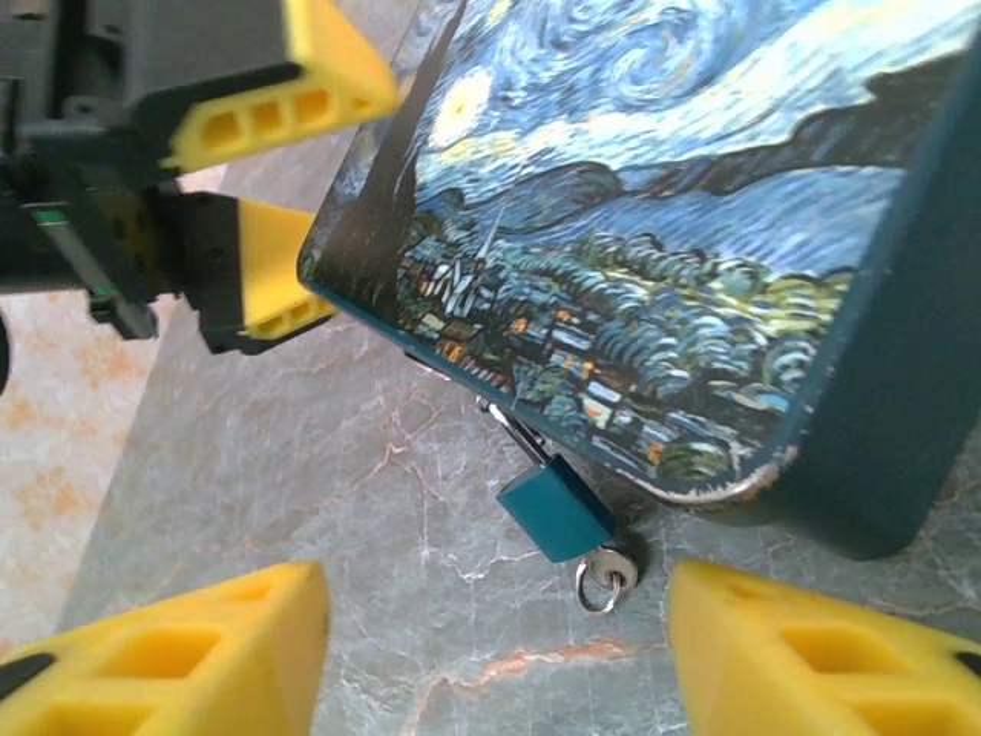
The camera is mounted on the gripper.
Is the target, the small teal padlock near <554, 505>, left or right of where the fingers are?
Right

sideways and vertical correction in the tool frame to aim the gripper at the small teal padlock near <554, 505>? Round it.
1 cm right; 3 cm down

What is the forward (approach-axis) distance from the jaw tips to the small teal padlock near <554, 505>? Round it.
Approximately 5 cm

